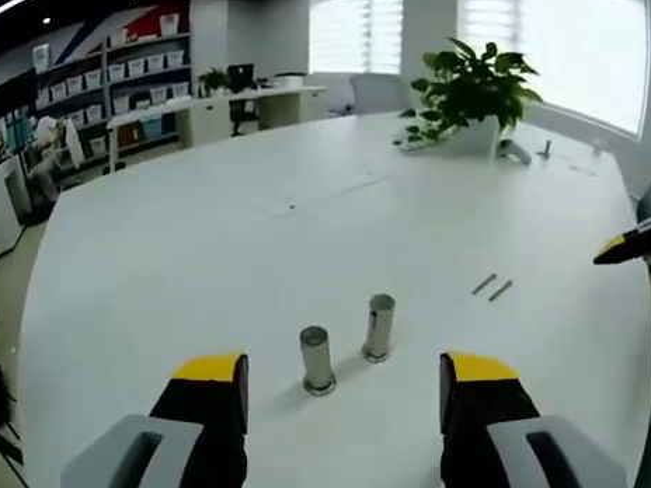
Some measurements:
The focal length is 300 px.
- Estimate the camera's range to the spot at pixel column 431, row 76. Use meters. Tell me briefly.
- The camera sees the spot at pixel column 431, row 76 at a depth of 2.408m.
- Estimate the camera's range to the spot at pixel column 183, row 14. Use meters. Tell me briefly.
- The camera sees the spot at pixel column 183, row 14 at a depth of 3.539m.
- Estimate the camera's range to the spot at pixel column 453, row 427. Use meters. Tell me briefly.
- The camera sees the spot at pixel column 453, row 427 at a depth of 0.072m.
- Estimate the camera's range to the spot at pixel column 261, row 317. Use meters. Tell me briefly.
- The camera sees the spot at pixel column 261, row 317 at a depth of 0.289m.
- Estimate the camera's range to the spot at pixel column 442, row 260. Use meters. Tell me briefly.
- The camera sees the spot at pixel column 442, row 260 at a depth of 0.362m.
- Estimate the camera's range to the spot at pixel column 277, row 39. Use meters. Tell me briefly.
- The camera sees the spot at pixel column 277, row 39 at a depth of 4.236m.
